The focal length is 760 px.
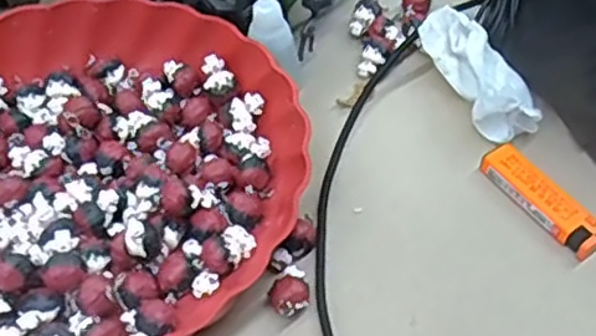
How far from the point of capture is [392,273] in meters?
0.410

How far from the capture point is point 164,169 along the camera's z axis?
44.7 centimetres

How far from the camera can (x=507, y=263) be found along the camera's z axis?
407 mm

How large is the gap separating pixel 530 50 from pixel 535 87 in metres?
0.024

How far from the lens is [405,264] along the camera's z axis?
0.413 metres

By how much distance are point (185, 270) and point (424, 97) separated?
0.619 ft

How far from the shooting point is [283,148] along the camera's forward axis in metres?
0.441

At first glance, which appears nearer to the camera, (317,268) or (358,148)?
(317,268)

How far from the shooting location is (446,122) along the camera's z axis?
47.3 cm

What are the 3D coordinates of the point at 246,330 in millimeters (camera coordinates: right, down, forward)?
(-26, 82, 394)

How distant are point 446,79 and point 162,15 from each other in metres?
0.183

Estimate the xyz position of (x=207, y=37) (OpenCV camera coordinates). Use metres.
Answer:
(-0.055, -0.080, 0.478)

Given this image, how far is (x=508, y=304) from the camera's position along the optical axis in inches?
15.35

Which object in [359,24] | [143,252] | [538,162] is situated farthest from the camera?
[359,24]

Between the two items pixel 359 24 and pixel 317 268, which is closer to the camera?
pixel 317 268

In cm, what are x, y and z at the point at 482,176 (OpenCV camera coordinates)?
(10.9, 0.5, 44.1)

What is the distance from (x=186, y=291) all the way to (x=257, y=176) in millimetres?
76

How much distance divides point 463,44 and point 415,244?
138mm

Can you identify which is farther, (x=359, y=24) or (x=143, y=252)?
(x=359, y=24)

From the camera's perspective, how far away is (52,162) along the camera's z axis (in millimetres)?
450

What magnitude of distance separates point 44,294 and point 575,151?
12.08 inches

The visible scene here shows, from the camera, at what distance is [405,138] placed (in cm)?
46.6

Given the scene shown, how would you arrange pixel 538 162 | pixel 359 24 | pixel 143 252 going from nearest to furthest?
pixel 143 252 < pixel 538 162 < pixel 359 24
